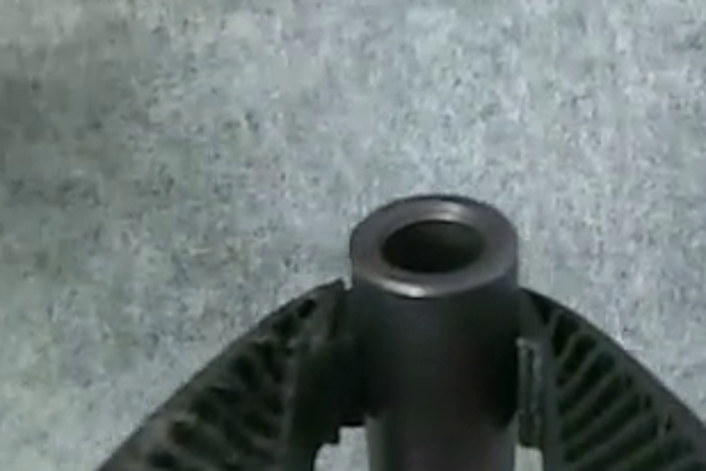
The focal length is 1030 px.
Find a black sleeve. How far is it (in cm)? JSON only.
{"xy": [435, 323], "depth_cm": 12.1}
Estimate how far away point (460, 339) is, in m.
0.123
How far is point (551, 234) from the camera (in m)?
0.280
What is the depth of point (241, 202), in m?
0.272
